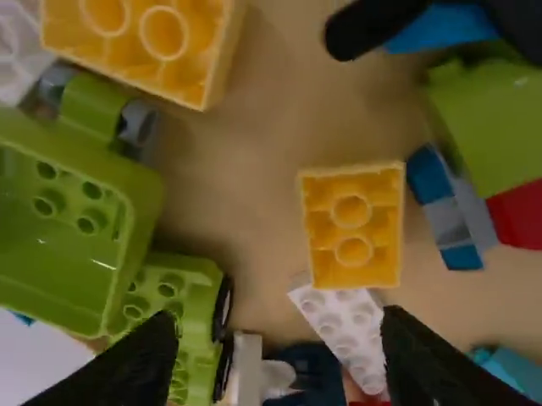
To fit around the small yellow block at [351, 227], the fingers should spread 3.3cm.
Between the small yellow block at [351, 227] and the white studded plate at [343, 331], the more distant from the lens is the white studded plate.
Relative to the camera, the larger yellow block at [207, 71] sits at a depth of 9.8cm.
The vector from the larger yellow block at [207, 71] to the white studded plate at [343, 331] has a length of 12.7cm.
